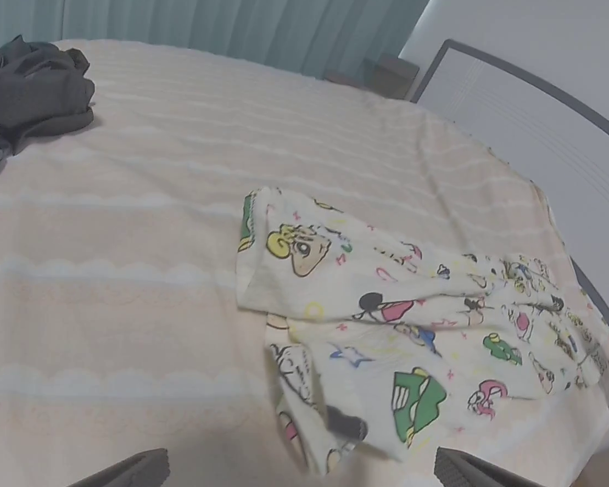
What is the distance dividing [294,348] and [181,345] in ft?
0.212

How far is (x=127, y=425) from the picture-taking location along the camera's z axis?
100mm

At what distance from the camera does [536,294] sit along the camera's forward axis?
0.352 meters

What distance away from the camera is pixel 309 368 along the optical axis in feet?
0.413

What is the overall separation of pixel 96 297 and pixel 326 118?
0.635 meters

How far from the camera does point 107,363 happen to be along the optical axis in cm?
11.9

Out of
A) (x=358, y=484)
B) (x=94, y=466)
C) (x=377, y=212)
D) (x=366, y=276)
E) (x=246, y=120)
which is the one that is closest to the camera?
(x=94, y=466)

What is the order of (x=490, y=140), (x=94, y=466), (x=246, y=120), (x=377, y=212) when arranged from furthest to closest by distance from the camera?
(x=490, y=140), (x=246, y=120), (x=377, y=212), (x=94, y=466)

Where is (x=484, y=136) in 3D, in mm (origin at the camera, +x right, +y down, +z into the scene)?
(726, -471, 1059)

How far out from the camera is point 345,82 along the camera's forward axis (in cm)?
150.9

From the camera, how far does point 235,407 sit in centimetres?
12.6

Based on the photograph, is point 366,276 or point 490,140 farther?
point 490,140

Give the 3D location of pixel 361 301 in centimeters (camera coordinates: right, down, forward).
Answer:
(3.7, 3.7, 18.0)

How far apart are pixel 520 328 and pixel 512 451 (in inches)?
6.26

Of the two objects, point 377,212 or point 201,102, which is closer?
point 377,212

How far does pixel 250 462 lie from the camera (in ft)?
0.346

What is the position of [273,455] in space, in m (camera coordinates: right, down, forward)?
(-0.015, 0.101, 0.112)

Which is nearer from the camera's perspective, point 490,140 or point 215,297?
point 215,297

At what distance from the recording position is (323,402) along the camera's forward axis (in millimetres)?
113

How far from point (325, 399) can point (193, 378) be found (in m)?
0.071

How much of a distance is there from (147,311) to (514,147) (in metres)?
1.265

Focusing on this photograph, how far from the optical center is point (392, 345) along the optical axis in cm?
15.6

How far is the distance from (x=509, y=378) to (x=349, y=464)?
17.0cm
